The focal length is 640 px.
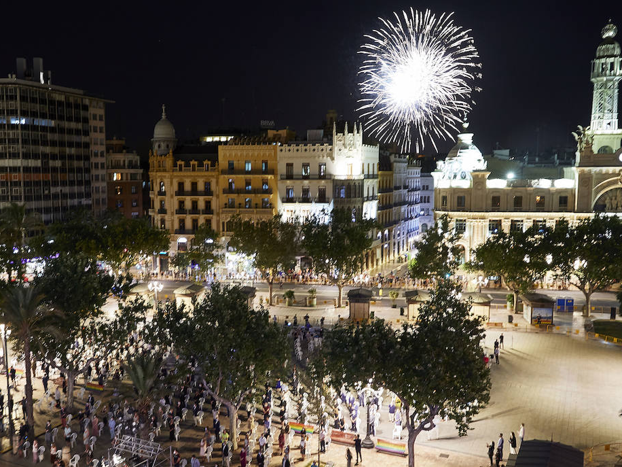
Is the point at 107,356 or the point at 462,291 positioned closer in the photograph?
the point at 107,356

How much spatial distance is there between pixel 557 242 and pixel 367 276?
22193 millimetres

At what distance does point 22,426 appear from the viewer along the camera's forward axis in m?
31.3

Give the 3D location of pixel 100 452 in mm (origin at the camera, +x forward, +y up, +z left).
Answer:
(30618, -10639, 10258)

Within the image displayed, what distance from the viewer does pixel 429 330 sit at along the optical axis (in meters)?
29.4

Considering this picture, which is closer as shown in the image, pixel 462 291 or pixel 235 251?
pixel 462 291

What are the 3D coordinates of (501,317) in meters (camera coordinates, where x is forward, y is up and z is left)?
(59.31, -7.64, -17.21)

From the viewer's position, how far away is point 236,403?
105 ft

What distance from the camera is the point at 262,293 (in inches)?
2684

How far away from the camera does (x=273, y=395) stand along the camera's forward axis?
3725cm

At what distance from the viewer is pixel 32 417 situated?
33.0 m

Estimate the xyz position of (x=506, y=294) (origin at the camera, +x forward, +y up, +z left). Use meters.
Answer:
(70.21, -6.57, -20.87)

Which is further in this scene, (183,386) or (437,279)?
(437,279)

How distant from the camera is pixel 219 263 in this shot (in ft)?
236

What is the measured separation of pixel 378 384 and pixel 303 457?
526cm

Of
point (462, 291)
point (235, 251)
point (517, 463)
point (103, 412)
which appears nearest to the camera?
point (517, 463)

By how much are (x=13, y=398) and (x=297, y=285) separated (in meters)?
40.0

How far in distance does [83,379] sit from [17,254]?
77.6 ft

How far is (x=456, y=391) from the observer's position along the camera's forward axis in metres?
28.1

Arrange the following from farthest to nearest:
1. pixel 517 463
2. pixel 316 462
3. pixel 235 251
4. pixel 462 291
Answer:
pixel 235 251 > pixel 462 291 > pixel 316 462 > pixel 517 463

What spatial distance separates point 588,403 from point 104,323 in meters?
28.7

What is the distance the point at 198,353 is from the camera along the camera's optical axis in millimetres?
32212

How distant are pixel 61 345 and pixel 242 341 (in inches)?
431
